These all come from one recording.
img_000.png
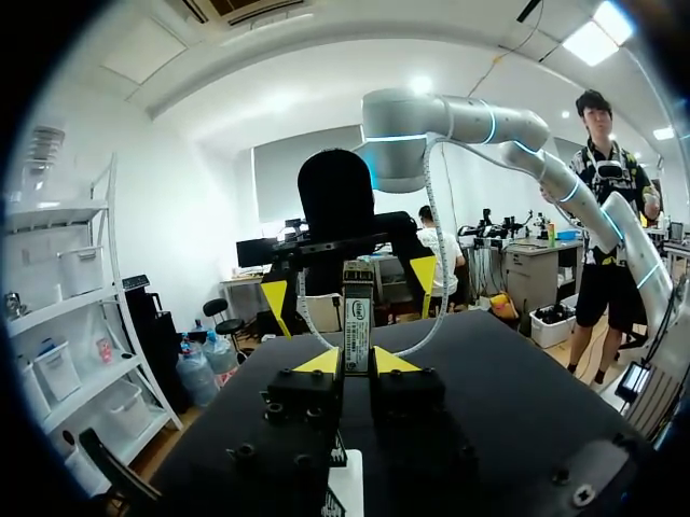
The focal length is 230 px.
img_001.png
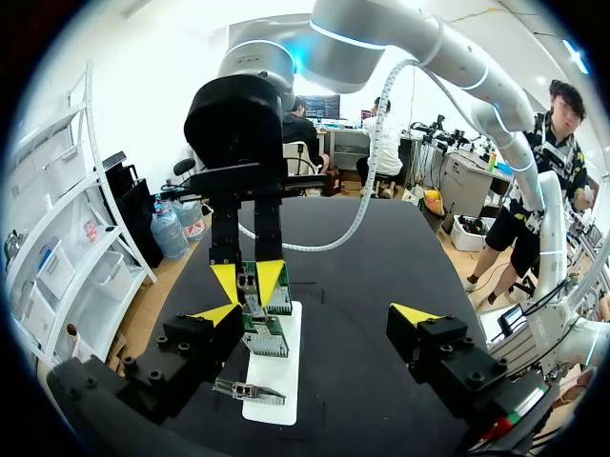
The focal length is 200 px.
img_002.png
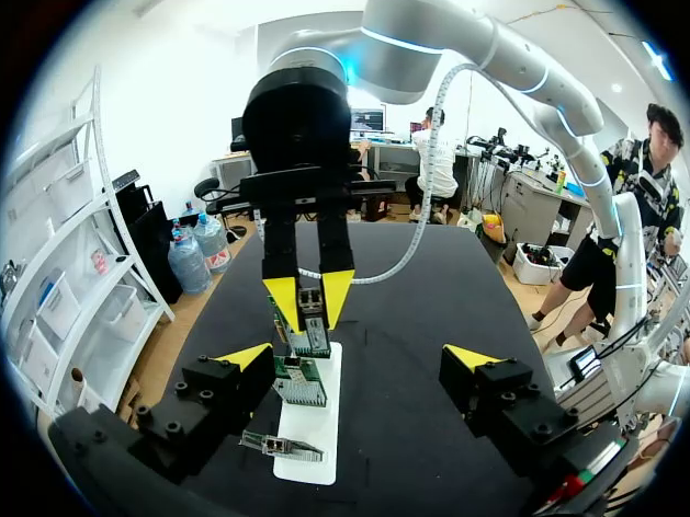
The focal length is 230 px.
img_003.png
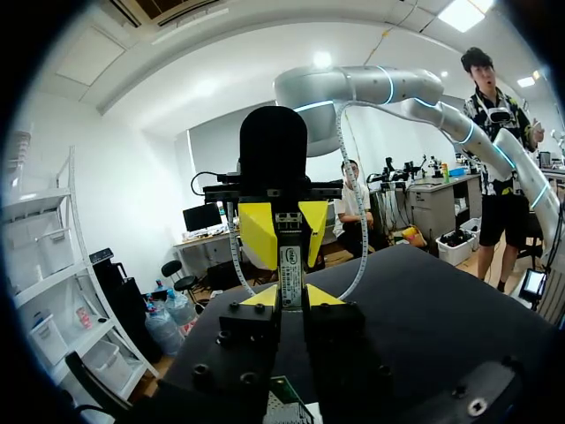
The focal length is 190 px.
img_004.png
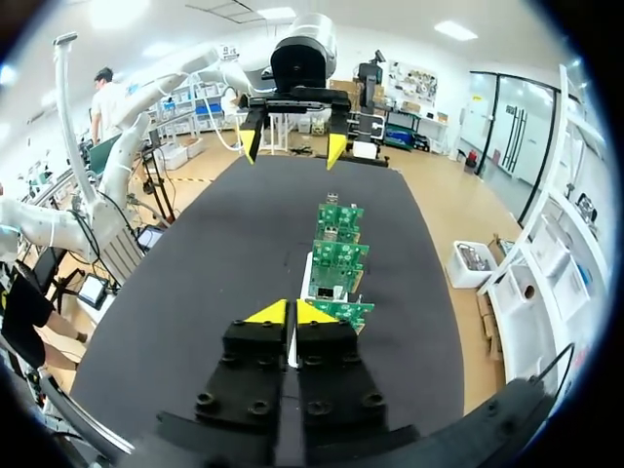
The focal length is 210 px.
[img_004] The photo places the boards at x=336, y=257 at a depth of 0.8ft.
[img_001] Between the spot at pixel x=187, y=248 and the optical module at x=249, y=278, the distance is 5.7ft.
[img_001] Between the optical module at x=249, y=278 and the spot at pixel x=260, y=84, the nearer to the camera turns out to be the spot at pixel x=260, y=84.
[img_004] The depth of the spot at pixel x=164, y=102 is 8.5ft.
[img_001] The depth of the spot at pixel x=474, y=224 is 4.8ft.
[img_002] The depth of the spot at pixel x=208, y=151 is 6.8ft.
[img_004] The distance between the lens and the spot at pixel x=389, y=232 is 1.5ft.
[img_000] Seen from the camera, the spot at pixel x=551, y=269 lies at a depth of 4.6ft.
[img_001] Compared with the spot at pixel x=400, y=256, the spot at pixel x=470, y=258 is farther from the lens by 3.3ft.
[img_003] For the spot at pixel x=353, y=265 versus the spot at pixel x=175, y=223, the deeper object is the spot at pixel x=175, y=223.
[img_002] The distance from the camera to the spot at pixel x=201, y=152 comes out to 6.4ft.
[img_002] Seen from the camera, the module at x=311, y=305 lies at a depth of 0.4ft.
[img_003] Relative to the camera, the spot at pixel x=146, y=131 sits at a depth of 6.5ft.
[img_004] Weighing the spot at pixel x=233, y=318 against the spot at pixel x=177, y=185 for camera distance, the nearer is the spot at pixel x=233, y=318.
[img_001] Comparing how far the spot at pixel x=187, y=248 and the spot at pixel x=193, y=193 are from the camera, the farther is the spot at pixel x=187, y=248.
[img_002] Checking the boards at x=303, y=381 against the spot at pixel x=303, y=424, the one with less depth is the boards at x=303, y=381.
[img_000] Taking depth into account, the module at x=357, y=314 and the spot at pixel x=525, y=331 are 6.8ft apart.
